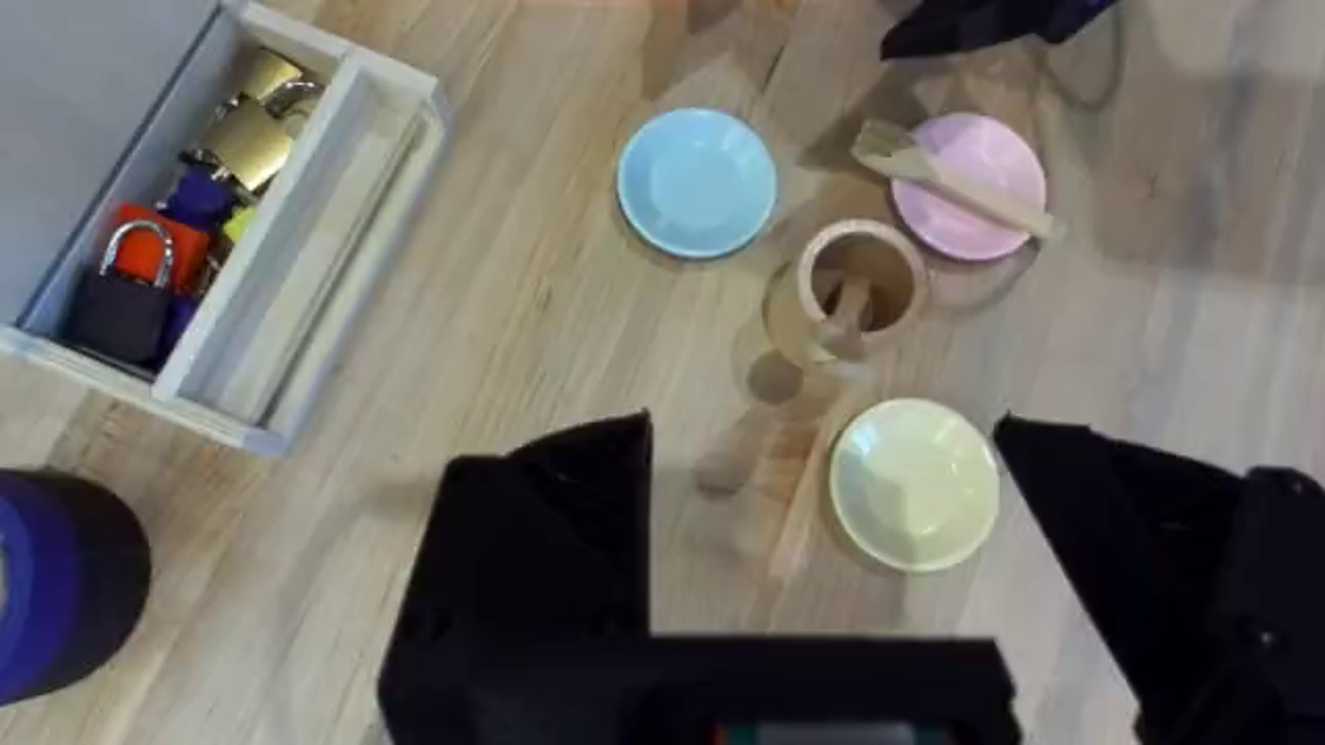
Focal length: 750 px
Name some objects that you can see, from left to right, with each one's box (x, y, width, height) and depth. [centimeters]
- white wooden box: [0, 6, 449, 447]; 34.1 cm
- blue black cylinder: [0, 470, 151, 234]; 28.2 cm
- black padlock: [62, 219, 112, 147]; 32.0 cm
- red padlock: [112, 203, 99, 93]; 32.6 cm
- brass padlock: [199, 99, 95, 93]; 34.4 cm
- brass padlock: [240, 48, 66, 58]; 35.9 cm
- blue plate: [617, 110, 159, 149]; 37.9 cm
- wooden cup: [766, 219, 162, 158]; 31.6 cm
- yellow plate: [828, 399, 172, 172]; 35.5 cm
- pink plate: [892, 114, 156, 147]; 38.8 cm

